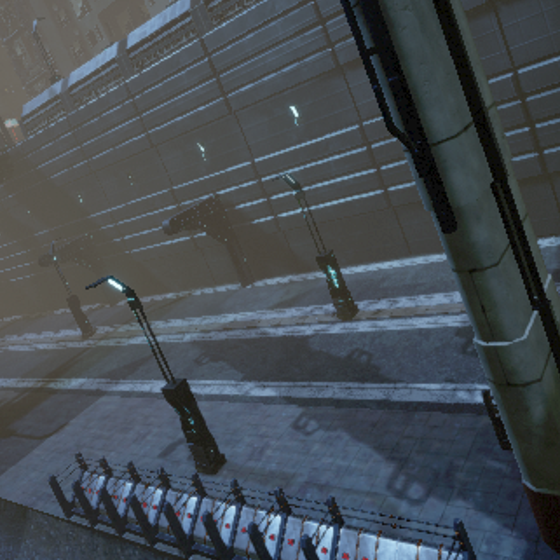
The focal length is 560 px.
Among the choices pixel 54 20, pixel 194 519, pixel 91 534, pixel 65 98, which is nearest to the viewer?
pixel 194 519

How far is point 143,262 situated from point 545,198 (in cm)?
2296

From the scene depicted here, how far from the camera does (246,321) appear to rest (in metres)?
23.9

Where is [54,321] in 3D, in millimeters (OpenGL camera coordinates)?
(-15448, -2569, -38977)

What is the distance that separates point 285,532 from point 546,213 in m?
14.3

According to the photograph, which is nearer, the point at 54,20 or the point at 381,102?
the point at 381,102

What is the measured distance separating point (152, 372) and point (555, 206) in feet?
53.2

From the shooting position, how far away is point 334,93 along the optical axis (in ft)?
71.0

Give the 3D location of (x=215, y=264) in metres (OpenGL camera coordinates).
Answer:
(-3.50, 1.06, -30.42)

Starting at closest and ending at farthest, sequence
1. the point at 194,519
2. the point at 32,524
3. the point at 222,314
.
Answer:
the point at 194,519
the point at 32,524
the point at 222,314

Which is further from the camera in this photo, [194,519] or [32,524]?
[32,524]

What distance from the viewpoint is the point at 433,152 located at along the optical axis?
7.06 m

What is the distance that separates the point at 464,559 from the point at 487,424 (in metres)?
4.09

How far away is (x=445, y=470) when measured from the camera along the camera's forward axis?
460 inches

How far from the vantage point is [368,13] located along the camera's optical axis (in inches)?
253

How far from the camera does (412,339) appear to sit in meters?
17.0

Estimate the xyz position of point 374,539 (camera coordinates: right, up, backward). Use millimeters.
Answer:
(1541, -4146, -9866)

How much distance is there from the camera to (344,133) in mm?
22017

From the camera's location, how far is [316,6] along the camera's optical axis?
20218 mm

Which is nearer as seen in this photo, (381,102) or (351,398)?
(381,102)

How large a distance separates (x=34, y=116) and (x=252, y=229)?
17566 mm

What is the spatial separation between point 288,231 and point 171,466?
1327 centimetres

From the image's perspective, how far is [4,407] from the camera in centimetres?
2615
